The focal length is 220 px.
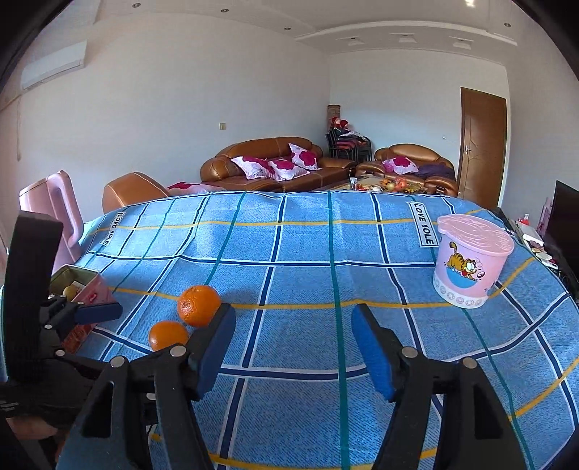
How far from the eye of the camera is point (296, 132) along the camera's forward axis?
3.345m

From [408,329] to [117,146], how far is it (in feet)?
8.349

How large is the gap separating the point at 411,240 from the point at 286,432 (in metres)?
0.294

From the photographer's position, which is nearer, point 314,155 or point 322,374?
point 322,374

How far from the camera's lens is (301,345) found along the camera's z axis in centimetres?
17.8

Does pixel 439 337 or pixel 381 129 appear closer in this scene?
pixel 439 337

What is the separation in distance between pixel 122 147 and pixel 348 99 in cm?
386.8

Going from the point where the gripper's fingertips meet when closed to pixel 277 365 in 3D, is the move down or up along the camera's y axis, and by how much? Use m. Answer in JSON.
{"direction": "down", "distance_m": 0.058}

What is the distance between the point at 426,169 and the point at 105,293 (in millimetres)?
3512

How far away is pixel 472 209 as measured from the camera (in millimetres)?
298

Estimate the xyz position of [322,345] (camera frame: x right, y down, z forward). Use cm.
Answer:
(2.6, 8.2, 17.6)

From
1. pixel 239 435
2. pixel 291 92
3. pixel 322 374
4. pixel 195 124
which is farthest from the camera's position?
pixel 291 92

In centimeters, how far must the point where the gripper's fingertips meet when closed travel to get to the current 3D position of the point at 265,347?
7.5

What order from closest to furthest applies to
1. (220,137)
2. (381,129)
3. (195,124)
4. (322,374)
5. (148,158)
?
(322,374), (148,158), (195,124), (220,137), (381,129)

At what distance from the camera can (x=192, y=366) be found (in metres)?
0.067

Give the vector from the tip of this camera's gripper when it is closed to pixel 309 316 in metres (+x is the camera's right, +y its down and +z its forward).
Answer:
(0.016, 0.029, 0.079)

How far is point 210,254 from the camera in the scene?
12.04 inches

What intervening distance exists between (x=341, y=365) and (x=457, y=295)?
15.7cm

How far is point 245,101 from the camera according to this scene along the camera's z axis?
8.122 ft

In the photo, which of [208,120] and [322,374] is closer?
[322,374]

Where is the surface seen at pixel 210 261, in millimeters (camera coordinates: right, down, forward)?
(-114, 17, 298)

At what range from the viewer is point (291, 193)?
15.08 inches

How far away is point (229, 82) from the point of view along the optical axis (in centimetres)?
219.3

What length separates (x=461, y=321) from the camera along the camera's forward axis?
0.585ft

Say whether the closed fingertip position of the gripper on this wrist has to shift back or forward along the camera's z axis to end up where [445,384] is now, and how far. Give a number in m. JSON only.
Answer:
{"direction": "back", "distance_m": 0.072}

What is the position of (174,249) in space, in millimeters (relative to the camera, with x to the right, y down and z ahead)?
(-190, 1, 324)

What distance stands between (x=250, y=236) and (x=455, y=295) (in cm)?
29.2
